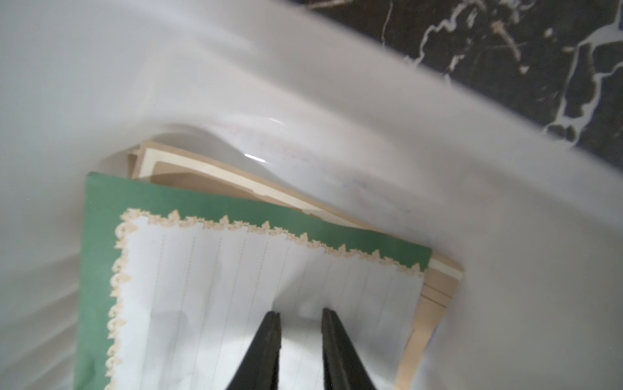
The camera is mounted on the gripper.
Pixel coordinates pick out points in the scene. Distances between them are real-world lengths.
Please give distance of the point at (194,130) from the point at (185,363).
3.4 inches
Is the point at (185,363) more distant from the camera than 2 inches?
Yep
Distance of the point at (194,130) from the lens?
3.1 inches
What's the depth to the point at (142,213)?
3.0 inches
